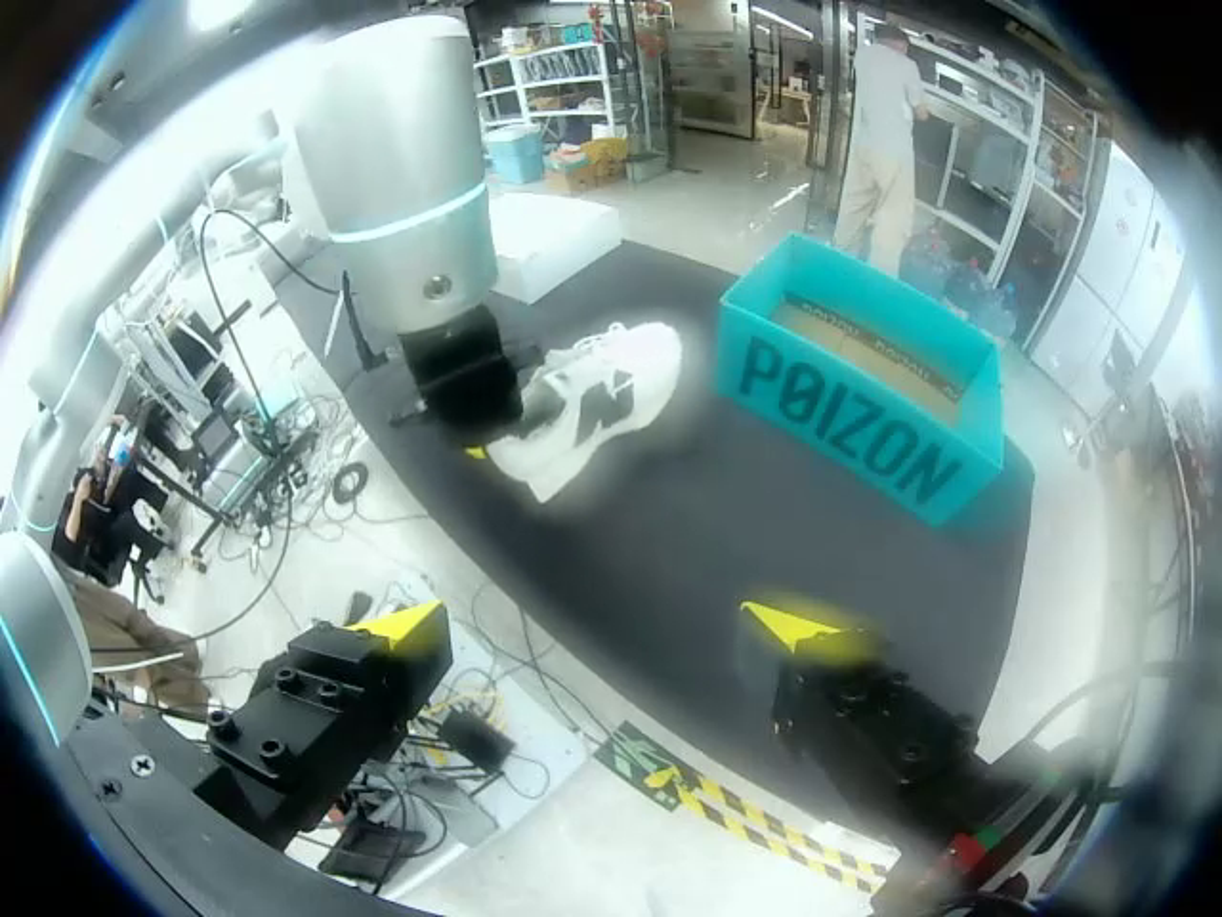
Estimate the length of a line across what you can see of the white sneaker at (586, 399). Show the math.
Actual size: about 12.1 cm
Opposite edges: (550, 352), (614, 436)
Apparent size = sqrt((614 - 550)^2 + (436 - 352)^2) = 106 px
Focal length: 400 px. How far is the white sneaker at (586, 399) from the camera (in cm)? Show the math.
Distance = focal length * actual size / apparent size = 400 * 12.1 / 106 = 45.7 cm
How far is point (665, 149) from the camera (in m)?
2.930
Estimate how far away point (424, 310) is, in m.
0.209
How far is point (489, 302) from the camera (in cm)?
76.5
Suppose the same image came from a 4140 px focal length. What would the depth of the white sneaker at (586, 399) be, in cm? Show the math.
Distance = focal length * actual size / apparent size = 4140 * 12.1 / 106 = 472.6 cm
